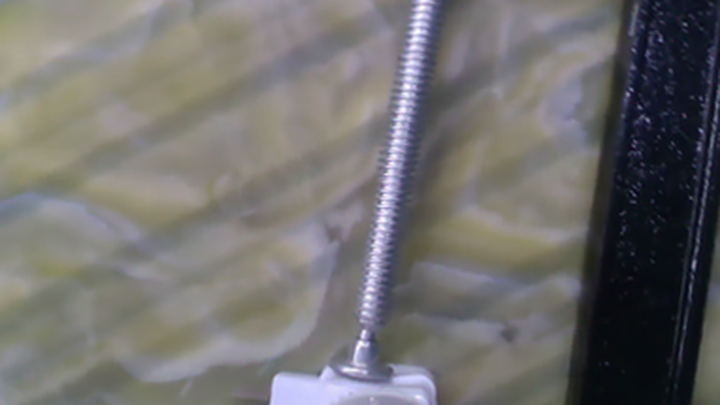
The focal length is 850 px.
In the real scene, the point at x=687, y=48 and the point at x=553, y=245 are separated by 9 cm, point to point.
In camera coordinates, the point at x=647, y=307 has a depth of 33 cm.
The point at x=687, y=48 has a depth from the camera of 33 cm.
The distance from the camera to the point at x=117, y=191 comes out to 35 cm.
